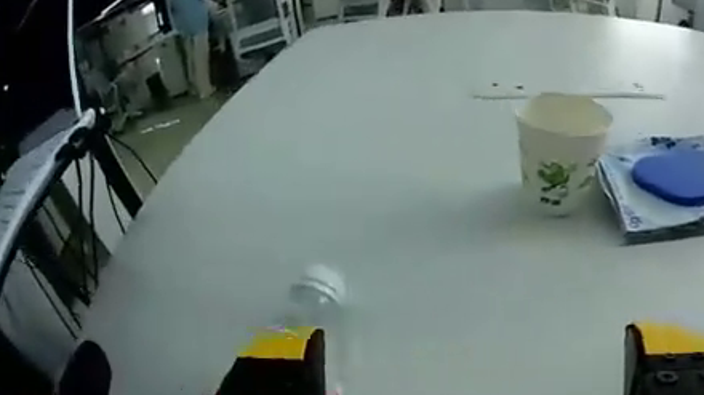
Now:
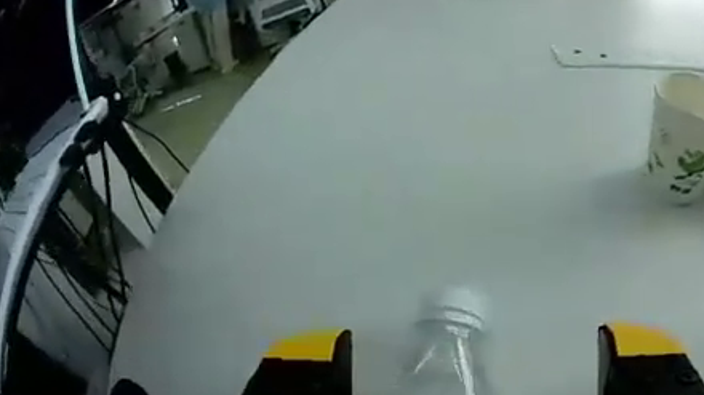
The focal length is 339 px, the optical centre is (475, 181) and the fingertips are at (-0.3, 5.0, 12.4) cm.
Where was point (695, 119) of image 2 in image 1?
[547, 133]
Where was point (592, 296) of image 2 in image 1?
[465, 302]
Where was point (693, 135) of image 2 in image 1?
[548, 148]
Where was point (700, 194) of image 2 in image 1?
[576, 206]
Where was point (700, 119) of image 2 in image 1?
[551, 132]
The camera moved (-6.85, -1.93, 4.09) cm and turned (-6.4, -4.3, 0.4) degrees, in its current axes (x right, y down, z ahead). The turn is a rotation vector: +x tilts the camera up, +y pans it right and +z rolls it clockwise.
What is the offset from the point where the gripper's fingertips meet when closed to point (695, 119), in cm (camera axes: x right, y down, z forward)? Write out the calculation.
Same point in image 1: (547, 133)
Lens distortion: too large to triangulate
Depth ≈ 16.6 cm
Right of the camera ≈ 12.9 cm
Down from the camera ≈ -3.6 cm
From the fingertips = (right, down, depth) - fingertips = (12.9, -3.6, 16.6) - (-0.3, 5.0, 12.4) = (13.2, -8.6, 4.2) cm
Between the fingers? no
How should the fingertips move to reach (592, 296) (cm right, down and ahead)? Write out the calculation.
Same point in image 1: (465, 302)
Lens distortion: too large to triangulate
Depth ≈ 18.1 cm
Right of the camera ≈ 6.8 cm
Down from the camera ≈ 6.7 cm
From the fingertips = (right, down, depth) - fingertips = (6.8, 6.7, 18.1) - (-0.3, 5.0, 12.4) = (7.1, 1.7, 5.7) cm
Between the fingers? no
